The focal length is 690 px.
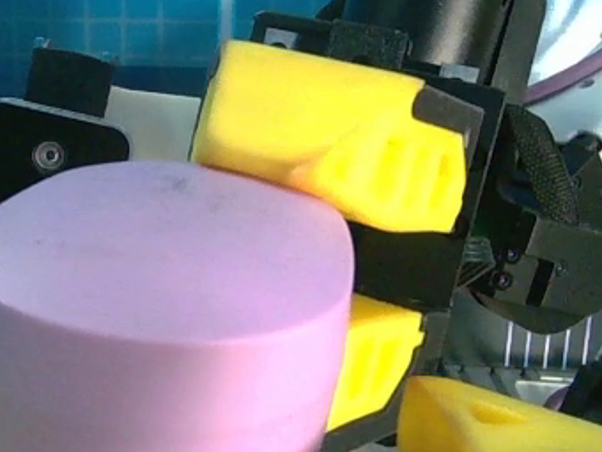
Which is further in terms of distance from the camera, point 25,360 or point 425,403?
point 425,403

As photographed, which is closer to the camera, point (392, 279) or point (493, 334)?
point (392, 279)

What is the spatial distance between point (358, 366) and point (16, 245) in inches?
2.82

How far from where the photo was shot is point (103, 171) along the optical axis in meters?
0.083

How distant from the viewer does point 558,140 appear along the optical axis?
0.960ft

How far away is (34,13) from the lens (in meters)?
0.640

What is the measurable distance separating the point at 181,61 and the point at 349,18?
44.1 cm

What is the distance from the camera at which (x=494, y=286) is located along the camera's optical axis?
10.18 inches

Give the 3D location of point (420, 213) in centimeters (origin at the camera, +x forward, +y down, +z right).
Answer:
(12.2, -0.2, 2.0)

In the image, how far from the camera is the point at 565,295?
0.871 ft

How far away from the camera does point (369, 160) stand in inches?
3.98

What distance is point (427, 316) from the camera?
0.474 feet

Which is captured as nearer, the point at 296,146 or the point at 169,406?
the point at 169,406

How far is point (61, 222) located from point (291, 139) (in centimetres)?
4.0

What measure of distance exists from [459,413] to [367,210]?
0.109 feet

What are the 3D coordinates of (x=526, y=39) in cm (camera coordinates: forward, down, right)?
(26.1, -6.9, 8.2)

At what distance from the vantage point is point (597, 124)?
0.945 feet

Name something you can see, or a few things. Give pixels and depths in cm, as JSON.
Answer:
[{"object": "case", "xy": [146, 342], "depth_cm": 5.2}]
